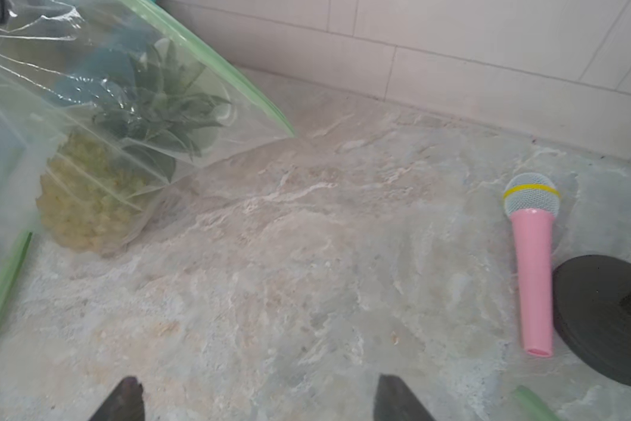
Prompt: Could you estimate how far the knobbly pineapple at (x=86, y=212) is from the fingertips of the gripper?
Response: 35.3 centimeters

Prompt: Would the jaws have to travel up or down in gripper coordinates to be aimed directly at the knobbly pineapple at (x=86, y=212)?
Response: down

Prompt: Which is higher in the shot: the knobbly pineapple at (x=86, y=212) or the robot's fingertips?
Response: the knobbly pineapple at (x=86, y=212)

